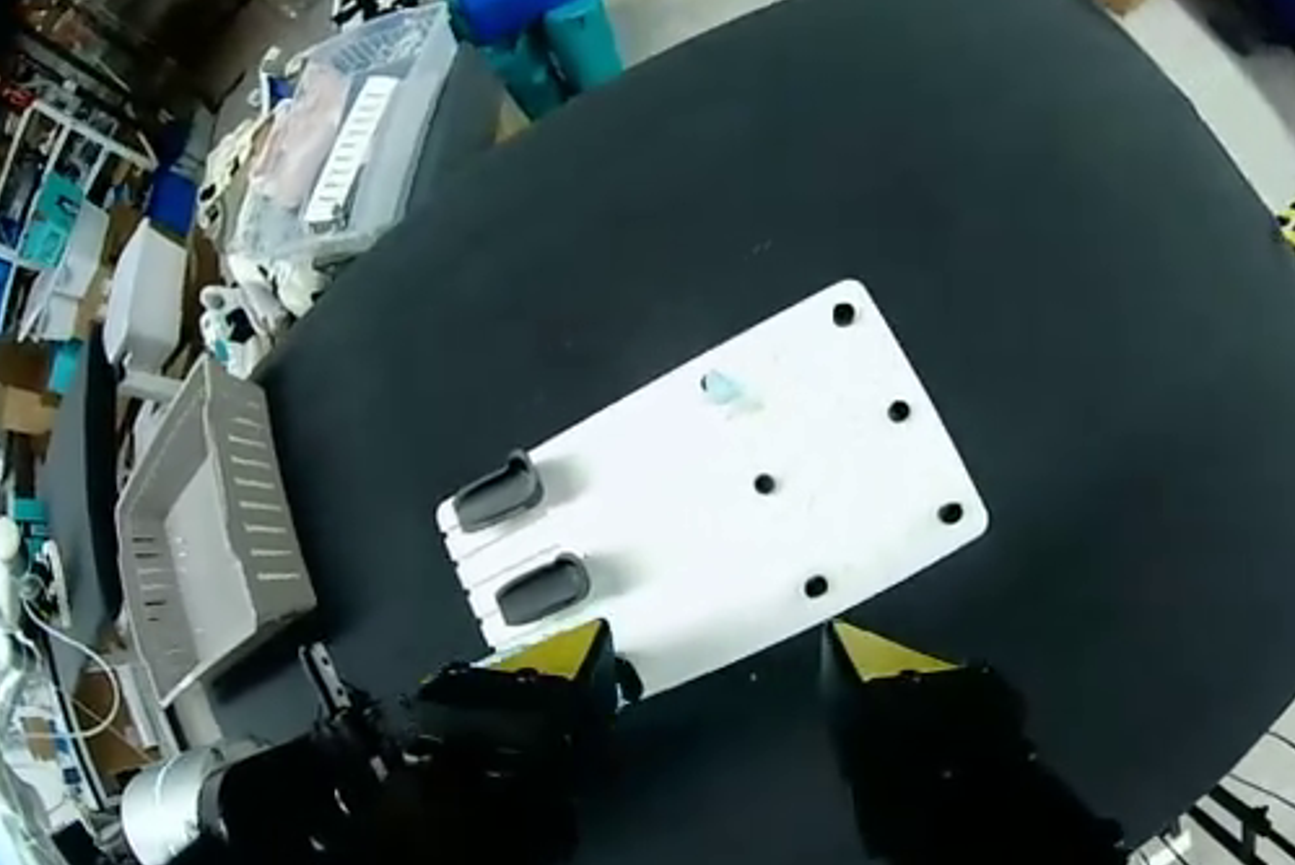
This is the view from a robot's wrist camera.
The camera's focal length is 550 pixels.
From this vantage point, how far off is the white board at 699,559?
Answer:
11.4 inches
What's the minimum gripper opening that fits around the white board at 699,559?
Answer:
6.2 inches
